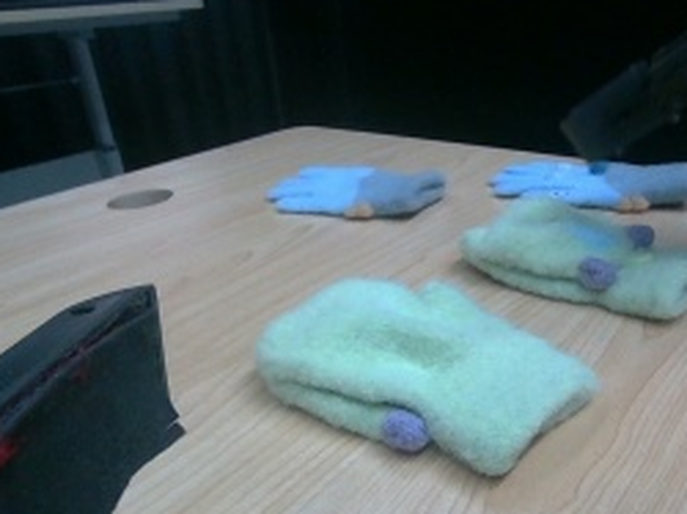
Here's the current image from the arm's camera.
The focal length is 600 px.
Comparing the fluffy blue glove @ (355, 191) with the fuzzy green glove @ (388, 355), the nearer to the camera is the fuzzy green glove.
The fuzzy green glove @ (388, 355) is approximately 4.3 inches in width.
